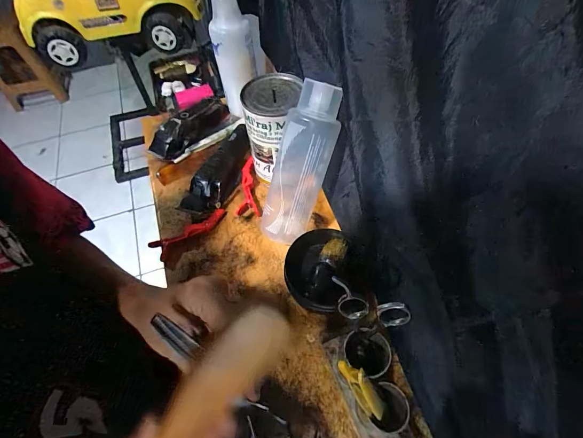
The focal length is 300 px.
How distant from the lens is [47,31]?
1147 millimetres

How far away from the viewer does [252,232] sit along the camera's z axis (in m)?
0.436

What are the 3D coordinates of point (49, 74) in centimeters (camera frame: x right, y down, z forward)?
(-170.5, -101.7, 212.6)

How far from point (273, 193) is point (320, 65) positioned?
0.189 m

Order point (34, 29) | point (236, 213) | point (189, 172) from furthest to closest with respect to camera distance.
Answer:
point (34, 29), point (189, 172), point (236, 213)

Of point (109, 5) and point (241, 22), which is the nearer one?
point (241, 22)

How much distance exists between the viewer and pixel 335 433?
0.299 m

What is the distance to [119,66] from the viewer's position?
6.934 ft

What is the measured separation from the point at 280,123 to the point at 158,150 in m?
0.241

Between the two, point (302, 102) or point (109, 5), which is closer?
point (302, 102)

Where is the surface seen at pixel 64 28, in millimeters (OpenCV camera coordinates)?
(-879, -740, 1171)

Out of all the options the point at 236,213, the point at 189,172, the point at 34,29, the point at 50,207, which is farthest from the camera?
the point at 34,29

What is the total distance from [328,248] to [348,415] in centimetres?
17.6

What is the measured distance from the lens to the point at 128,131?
6.279 ft

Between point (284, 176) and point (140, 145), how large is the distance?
5.326ft

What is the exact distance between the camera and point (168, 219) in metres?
0.448

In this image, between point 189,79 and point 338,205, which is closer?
point 338,205

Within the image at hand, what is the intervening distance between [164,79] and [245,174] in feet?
3.131

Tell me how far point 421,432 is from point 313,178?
28.1 cm

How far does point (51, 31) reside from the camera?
1.154 m

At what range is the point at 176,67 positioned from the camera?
119.4 centimetres

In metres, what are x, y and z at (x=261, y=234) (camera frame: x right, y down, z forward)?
(-0.044, 0.022, 0.436)

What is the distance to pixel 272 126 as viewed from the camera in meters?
0.373
